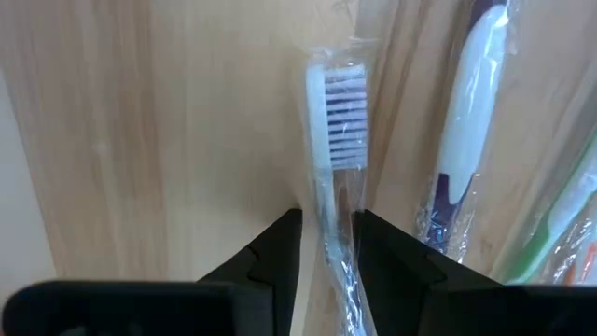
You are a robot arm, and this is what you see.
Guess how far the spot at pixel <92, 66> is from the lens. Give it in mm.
The spot at pixel <92, 66> sits about 71 millimeters away.
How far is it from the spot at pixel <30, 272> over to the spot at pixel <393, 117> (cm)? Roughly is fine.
Straight line: 12 centimeters.
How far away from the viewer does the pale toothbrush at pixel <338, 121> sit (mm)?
Approximately 83 millimeters.
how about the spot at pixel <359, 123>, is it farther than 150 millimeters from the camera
Nope.
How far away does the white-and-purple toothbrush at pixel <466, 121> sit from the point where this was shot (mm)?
89 millimeters from the camera.
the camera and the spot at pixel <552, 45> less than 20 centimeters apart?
Yep.
